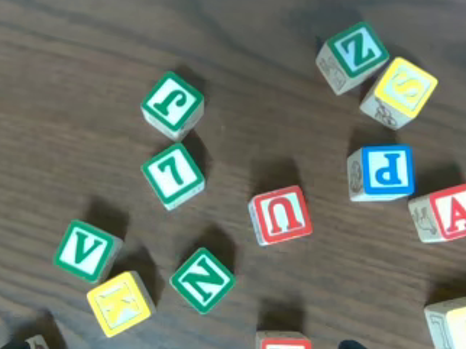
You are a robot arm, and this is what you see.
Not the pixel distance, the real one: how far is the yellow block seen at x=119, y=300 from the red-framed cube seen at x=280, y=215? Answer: ~10.9 cm
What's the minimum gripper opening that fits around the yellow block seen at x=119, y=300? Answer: ~3.3 cm
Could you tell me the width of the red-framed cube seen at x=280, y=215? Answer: ~3.4 cm
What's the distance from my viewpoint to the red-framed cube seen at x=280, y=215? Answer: ~28.4 cm
